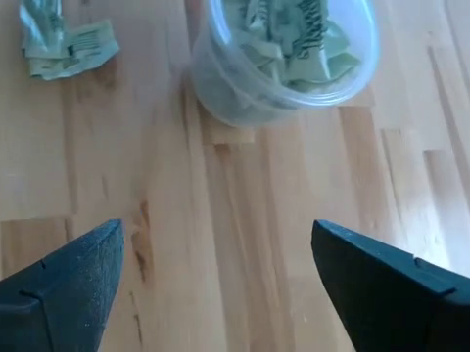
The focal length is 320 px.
To line the gripper up with the pale green paper sachet @ (x=64, y=53), it needs to move 96 mm left.
On the wrist cam picture, the pale green paper sachet @ (x=64, y=53) is away from where the fingers aim, vertically, by 59 mm up.
Moving straight along its axis, the tool tip reaches the level of the pale green paper sachet @ (x=64, y=53) after 131 mm.
